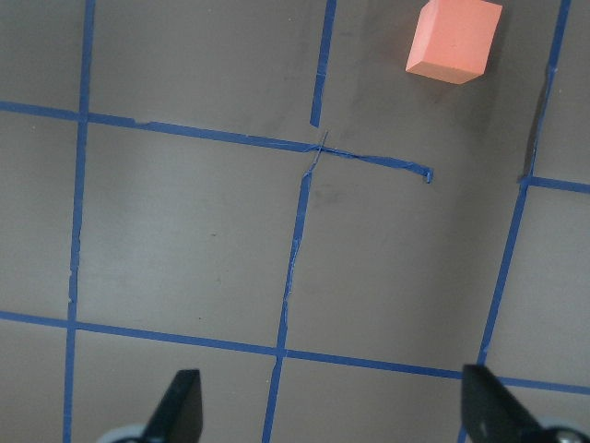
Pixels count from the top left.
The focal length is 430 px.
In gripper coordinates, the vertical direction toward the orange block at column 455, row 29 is up.
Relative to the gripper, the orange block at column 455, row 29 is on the right.
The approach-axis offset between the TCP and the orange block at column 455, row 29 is 247 millimetres.
